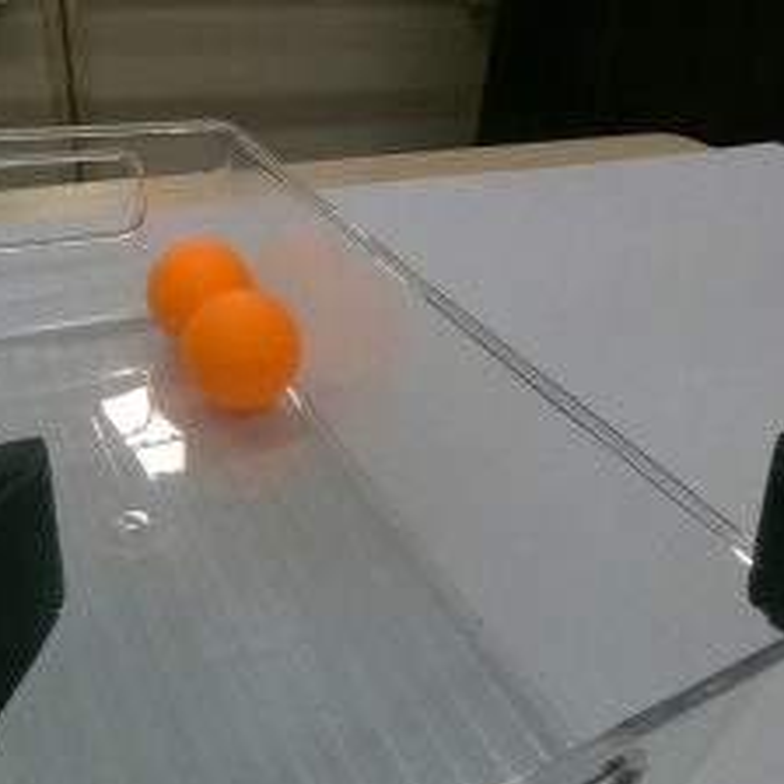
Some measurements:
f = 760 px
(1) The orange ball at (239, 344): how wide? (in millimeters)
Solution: 38
